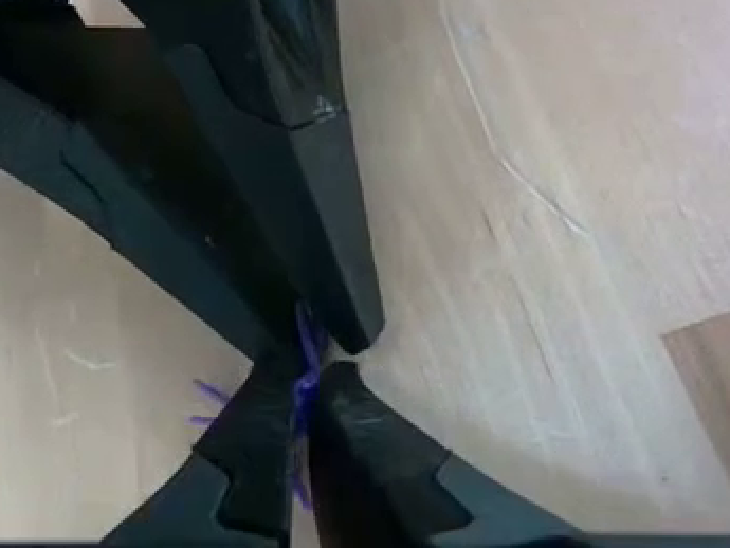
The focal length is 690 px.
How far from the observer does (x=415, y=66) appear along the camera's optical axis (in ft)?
0.332

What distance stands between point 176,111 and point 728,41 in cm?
6.9

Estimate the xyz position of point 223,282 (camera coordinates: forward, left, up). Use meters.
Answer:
(0.090, 0.019, -0.001)

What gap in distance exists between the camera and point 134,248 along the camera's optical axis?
9.0cm

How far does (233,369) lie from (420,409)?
30mm

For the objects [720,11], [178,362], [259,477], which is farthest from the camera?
[178,362]

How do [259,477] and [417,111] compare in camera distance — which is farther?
[417,111]

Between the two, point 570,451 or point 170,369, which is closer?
point 570,451

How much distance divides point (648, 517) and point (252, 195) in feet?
0.187

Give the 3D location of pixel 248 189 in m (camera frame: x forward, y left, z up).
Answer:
(0.085, 0.015, 0.010)

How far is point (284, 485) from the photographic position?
2.68 inches

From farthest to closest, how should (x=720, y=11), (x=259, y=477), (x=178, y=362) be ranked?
(x=178, y=362)
(x=720, y=11)
(x=259, y=477)

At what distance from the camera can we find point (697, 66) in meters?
0.088

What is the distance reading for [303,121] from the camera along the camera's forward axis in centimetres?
8.4

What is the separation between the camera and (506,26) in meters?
0.098

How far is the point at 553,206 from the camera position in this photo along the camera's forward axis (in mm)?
90

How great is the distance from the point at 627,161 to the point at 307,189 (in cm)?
3.8

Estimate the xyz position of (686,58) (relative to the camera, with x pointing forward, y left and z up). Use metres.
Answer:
(0.088, -0.037, 0.025)

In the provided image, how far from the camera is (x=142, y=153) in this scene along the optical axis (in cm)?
8.7

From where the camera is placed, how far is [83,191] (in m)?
0.087

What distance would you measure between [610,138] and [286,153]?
0.039 metres

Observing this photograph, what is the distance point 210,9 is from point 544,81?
0.044 meters
